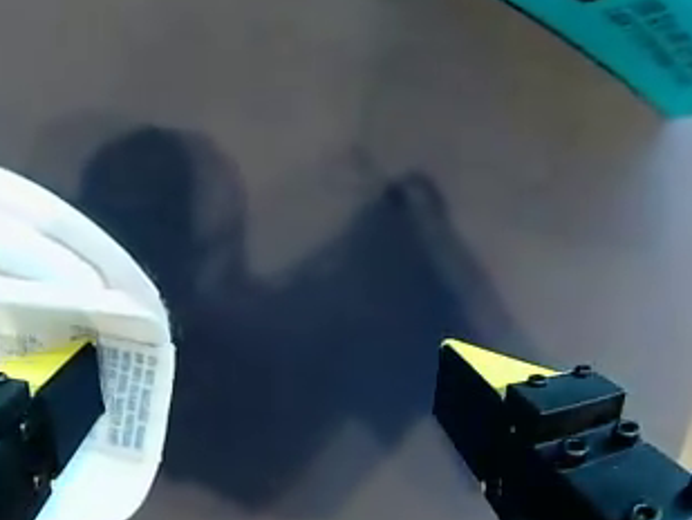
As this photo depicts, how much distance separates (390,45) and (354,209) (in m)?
0.088

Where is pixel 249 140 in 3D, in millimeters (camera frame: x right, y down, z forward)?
(-42, -53, 200)

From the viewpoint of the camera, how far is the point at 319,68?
21.1 centimetres

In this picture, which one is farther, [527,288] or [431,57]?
[527,288]

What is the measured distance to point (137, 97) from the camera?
17.5 cm

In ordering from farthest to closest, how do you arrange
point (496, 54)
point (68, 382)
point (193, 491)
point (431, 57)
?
1. point (496, 54)
2. point (431, 57)
3. point (193, 491)
4. point (68, 382)

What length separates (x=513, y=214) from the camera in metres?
0.281

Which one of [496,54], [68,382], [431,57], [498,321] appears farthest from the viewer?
[498,321]

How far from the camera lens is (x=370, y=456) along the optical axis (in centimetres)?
25.7

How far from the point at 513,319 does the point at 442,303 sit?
0.213 feet

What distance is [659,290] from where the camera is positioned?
15.81 inches

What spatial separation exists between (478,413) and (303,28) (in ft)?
0.604

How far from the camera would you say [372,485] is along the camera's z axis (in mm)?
261

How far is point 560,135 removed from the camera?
0.297 m

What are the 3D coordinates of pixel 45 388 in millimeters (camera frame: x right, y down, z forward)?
(-56, 28, 76)

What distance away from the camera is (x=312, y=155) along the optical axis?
0.215 m

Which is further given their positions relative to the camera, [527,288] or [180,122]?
[527,288]

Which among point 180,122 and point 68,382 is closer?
point 68,382

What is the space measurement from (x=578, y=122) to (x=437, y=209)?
0.151m

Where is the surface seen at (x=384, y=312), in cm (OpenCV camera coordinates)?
(2.0, 2.8, 24.5)

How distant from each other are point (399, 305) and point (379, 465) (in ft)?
0.321

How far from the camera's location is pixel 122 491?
101mm

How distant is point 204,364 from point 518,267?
196 mm
